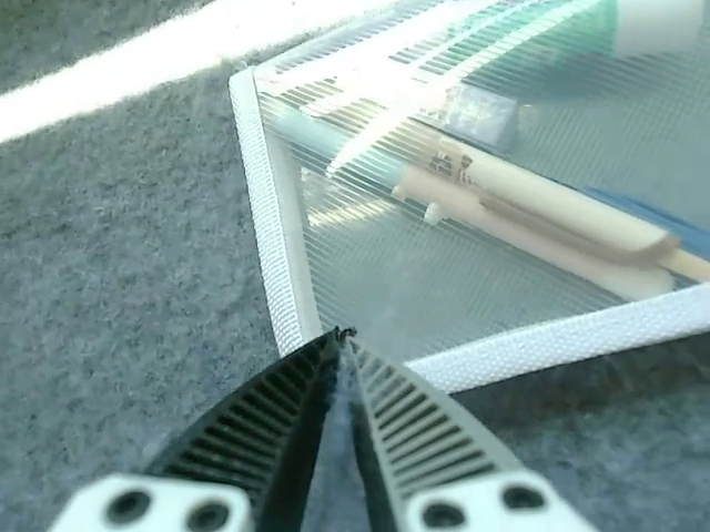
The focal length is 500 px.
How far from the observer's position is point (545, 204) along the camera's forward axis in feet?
0.517

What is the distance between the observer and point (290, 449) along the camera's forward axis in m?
0.093

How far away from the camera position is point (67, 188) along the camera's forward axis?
0.705 feet

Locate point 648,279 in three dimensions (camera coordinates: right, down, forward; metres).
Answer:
(0.084, 0.004, 0.144)

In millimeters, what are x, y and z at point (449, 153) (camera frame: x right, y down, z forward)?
(32, -38, 171)

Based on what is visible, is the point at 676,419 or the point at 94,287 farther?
the point at 94,287

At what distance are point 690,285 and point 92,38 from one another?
267mm

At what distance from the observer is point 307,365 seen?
119mm

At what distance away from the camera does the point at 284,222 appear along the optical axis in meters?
0.180

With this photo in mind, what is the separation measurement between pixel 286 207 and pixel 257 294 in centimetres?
3.3

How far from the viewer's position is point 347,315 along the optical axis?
0.538 ft

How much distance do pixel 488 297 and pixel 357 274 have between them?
43 millimetres

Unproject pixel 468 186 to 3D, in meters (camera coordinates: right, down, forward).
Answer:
(0.038, -0.026, 0.166)

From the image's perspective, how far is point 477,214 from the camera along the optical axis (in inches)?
6.39

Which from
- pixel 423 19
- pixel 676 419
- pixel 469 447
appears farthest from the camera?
pixel 423 19

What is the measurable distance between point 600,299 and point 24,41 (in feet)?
0.949

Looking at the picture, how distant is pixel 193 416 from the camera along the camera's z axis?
169mm

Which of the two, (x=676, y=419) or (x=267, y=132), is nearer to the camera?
(x=676, y=419)

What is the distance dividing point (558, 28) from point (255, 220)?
0.413 feet

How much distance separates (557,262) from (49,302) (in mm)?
189

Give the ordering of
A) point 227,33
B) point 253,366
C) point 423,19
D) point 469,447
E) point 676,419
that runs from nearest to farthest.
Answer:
point 469,447, point 676,419, point 253,366, point 423,19, point 227,33

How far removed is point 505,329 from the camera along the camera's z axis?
150 mm
